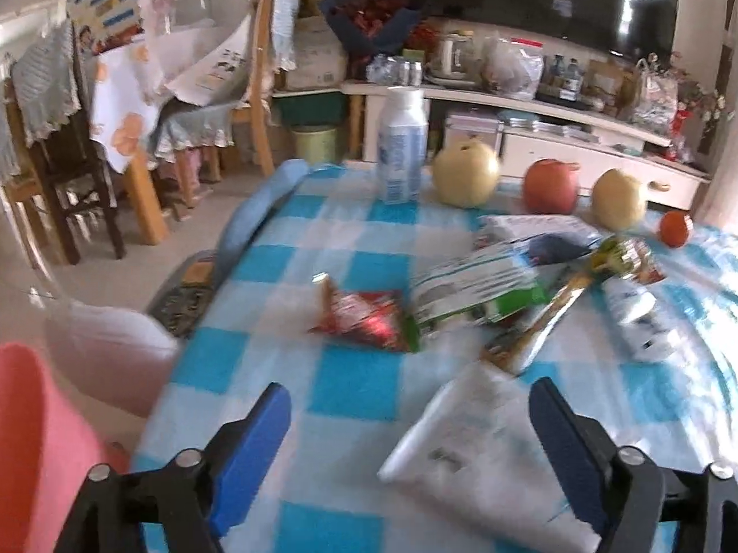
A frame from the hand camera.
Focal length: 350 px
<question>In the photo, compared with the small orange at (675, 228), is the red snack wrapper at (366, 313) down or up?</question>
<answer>Down</answer>
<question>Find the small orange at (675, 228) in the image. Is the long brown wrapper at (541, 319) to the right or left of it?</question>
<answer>Left</answer>
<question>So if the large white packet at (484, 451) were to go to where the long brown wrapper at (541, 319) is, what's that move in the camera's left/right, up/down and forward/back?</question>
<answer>0.058 m to the right, then 0.063 m up, then 0.078 m forward</answer>
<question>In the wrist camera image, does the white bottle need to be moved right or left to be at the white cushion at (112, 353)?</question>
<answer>Left</answer>
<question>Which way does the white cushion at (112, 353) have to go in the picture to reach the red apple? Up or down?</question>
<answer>Up</answer>
